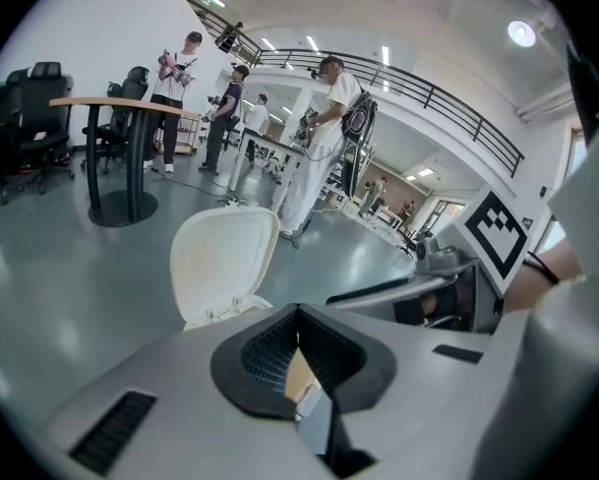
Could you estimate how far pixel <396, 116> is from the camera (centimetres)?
215.7 centimetres
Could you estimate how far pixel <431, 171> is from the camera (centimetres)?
343.7 centimetres
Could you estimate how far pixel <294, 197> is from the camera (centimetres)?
123.2 centimetres
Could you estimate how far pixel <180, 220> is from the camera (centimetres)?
94.5 centimetres
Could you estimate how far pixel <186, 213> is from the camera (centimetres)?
103.1 centimetres
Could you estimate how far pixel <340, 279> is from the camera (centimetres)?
128.5 centimetres
